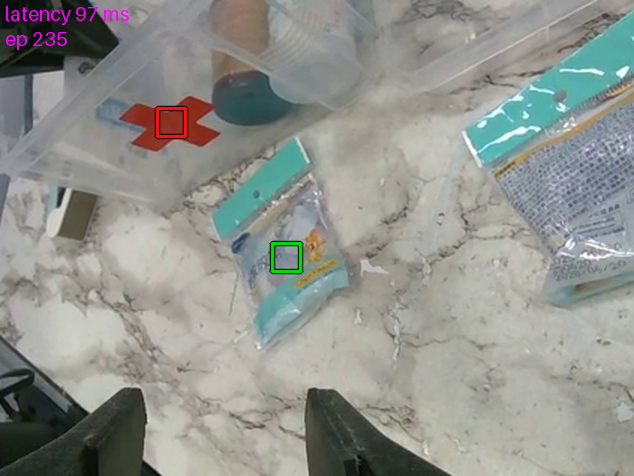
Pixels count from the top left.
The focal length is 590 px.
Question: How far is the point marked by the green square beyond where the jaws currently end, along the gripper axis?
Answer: about 15.3 centimeters

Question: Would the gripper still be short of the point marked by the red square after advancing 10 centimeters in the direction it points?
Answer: yes

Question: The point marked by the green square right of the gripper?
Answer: yes

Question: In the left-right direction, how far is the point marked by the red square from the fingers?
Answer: 3.4 centimeters left

